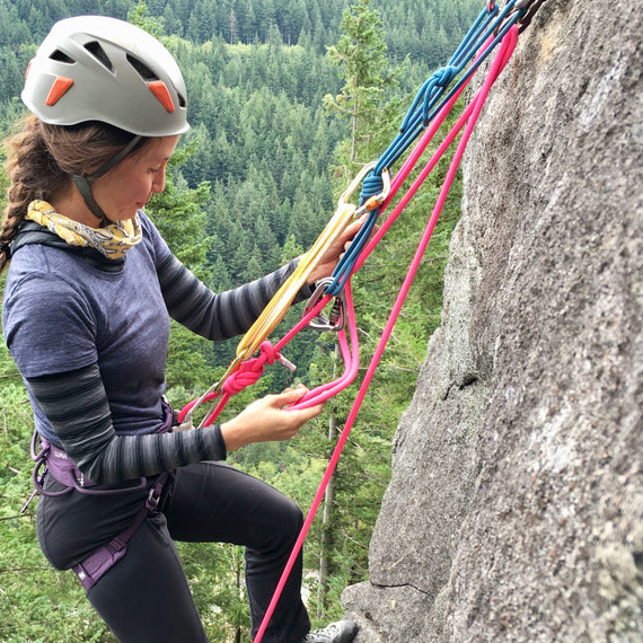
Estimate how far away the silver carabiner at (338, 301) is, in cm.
305.5
